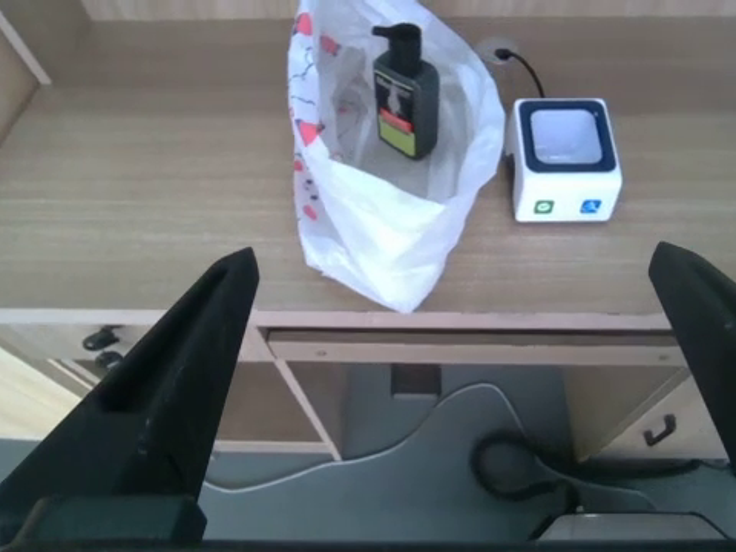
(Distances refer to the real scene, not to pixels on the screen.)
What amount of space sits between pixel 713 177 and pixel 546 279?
23.7 cm

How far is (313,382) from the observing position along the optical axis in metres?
0.79

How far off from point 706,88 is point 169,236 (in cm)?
64.2

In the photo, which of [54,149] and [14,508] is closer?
[14,508]

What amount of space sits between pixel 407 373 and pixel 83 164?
0.79 meters

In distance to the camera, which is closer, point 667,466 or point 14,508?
point 14,508

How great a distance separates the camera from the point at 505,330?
50.1 centimetres

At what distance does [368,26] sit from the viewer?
566mm

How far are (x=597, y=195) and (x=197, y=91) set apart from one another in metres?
0.48

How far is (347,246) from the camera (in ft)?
1.34

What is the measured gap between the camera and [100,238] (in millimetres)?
515

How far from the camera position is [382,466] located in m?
1.04

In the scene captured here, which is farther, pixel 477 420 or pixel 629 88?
pixel 477 420

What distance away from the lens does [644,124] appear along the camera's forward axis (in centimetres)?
55.8

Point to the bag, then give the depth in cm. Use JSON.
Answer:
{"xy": [373, 230], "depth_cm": 37.3}

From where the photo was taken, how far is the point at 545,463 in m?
1.02

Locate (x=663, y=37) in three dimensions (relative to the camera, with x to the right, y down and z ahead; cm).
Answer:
(39.4, -31.9, 64.8)

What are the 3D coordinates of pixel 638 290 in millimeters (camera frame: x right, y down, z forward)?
(244, 13, 437)
